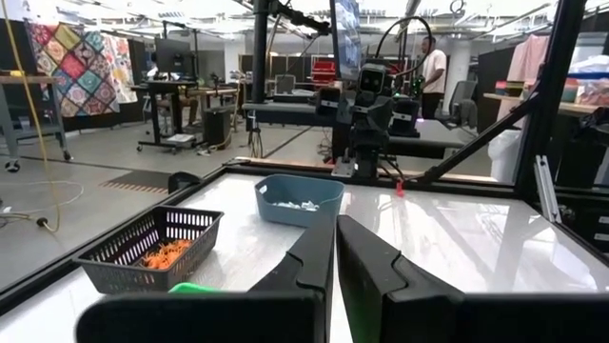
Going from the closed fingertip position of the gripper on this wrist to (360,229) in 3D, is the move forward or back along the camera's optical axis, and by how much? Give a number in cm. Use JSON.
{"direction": "back", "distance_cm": 1.8}

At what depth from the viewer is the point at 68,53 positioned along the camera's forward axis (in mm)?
4472

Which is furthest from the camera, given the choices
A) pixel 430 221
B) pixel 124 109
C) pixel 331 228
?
pixel 124 109

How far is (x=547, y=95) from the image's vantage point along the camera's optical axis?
614 millimetres

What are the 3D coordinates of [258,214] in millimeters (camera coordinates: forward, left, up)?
(568, 90, -74)

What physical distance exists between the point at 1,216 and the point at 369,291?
3.176 metres

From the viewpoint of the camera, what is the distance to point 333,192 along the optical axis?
1.902ft

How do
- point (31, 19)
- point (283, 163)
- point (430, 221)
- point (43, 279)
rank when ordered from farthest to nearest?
point (31, 19)
point (283, 163)
point (430, 221)
point (43, 279)

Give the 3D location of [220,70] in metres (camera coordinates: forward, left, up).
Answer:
(4.793, 1.355, 1.625)

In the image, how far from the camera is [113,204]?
2.544 meters

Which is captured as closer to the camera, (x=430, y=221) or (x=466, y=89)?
(x=430, y=221)

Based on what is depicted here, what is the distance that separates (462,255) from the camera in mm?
455

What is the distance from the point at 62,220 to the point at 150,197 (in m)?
0.634

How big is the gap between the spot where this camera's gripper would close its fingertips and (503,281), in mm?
397

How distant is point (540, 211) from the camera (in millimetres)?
621

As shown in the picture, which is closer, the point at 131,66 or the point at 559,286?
the point at 559,286

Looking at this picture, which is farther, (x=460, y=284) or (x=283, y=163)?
(x=283, y=163)

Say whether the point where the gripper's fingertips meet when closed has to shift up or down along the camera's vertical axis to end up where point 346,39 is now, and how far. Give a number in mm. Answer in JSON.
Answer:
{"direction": "up", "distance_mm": 505}

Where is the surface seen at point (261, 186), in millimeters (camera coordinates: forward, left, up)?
(567, 84, -22)

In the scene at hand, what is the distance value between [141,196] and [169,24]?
10.919ft

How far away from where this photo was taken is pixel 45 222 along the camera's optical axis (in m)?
2.209

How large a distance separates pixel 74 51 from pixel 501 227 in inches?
230.24

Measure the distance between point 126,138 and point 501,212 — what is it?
5.339 m

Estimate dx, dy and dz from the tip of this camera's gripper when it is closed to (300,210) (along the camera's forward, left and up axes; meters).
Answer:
(0.398, 0.022, -0.039)

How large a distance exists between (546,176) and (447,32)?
438.1 cm

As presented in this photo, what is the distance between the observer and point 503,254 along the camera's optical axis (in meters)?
0.459

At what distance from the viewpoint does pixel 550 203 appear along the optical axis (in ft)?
1.970
